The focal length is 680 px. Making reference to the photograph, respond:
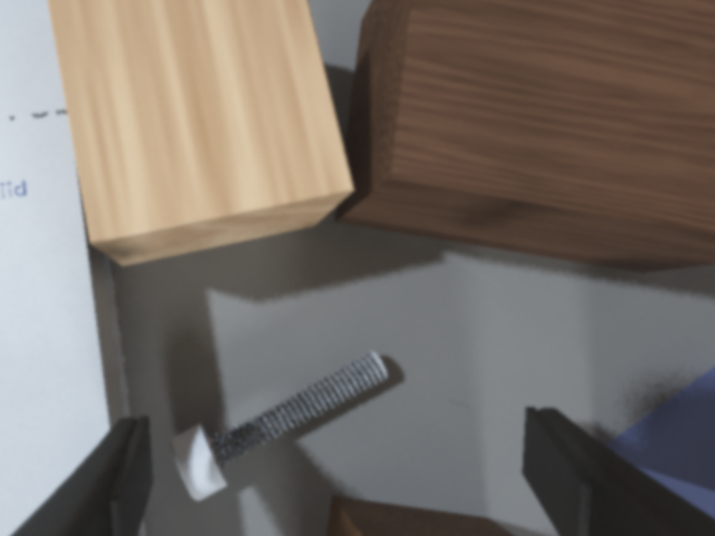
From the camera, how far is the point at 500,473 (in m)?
0.185

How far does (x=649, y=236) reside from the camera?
5.88 inches

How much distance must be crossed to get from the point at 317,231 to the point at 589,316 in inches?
3.07

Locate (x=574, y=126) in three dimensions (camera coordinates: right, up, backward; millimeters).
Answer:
(42, 28, -135)

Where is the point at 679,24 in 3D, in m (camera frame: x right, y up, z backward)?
(0.066, 0.051, -0.143)

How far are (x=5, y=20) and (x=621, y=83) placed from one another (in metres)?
0.128

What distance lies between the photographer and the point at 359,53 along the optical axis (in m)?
0.182

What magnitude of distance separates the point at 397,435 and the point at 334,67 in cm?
10.0

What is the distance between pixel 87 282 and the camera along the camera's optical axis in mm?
131

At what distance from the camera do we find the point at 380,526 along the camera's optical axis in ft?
0.501

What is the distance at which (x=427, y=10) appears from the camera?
0.131m

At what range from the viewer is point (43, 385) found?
12.8cm

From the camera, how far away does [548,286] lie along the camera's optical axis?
0.631 ft
